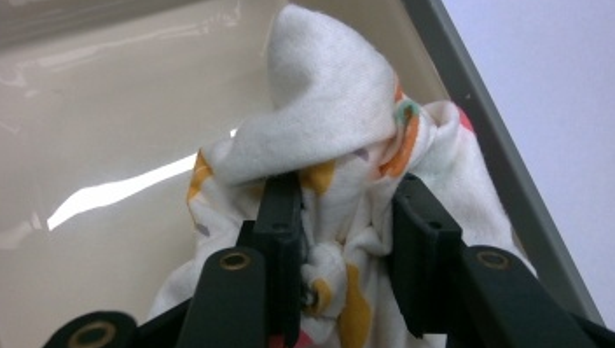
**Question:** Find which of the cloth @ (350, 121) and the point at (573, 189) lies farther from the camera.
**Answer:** the point at (573, 189)

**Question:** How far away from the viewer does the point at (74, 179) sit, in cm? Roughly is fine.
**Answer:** ~18 centimetres

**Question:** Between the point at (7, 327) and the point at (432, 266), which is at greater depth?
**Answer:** the point at (7, 327)

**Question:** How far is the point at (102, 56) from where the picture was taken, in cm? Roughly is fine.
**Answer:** ~19 centimetres

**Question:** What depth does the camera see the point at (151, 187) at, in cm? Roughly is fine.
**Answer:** ~19 centimetres

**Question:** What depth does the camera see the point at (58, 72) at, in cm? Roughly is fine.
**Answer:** ~19 centimetres

